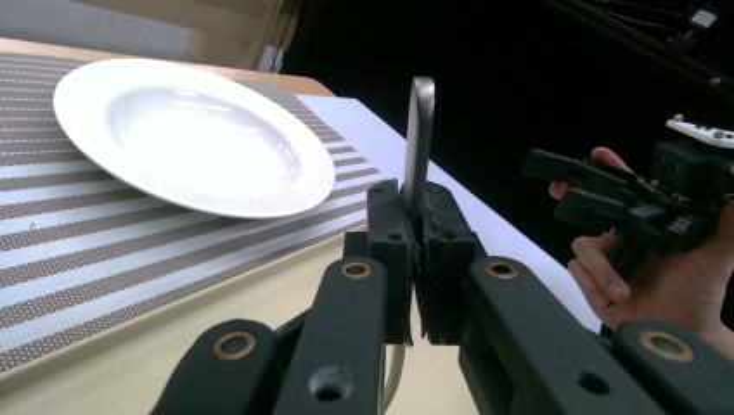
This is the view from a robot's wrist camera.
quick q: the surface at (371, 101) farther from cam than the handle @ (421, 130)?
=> yes
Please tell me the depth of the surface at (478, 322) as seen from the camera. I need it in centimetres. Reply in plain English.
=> The surface at (478, 322) appears at a camera distance of 7.3 cm.
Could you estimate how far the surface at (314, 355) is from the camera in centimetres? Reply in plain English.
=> From the lens, the surface at (314, 355) is about 5.3 cm away.
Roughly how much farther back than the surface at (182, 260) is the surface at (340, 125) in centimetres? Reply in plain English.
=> The range offset of the surface at (340, 125) beyond the surface at (182, 260) is 30.2 cm.
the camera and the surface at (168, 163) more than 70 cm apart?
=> no
